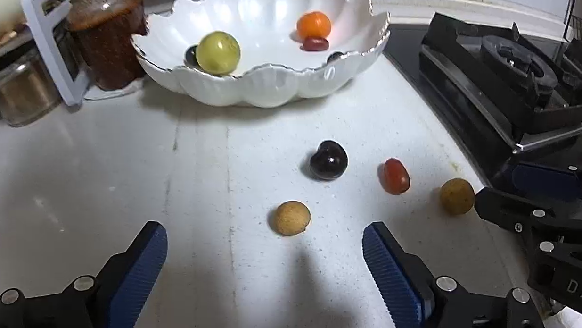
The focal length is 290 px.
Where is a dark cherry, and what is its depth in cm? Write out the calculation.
Position in the image: (329, 161)
Endpoints: (318, 178), (340, 145)
Size in pixels = √((340 - 318)² + (178 - 145)²) = 40 px
True size ≈ 2.8 cm
Distance from the camera = focal length · true size / size in pixels = 290 · 2.8 / 40 = 20.3 cm
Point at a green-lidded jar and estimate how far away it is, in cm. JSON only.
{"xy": [103, 19], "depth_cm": 26.5}
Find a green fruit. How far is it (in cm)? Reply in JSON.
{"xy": [219, 53], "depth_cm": 28.8}
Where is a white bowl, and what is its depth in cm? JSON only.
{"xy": [276, 72], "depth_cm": 19.9}
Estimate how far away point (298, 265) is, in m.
0.168
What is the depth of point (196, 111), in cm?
28.8
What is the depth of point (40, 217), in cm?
20.4
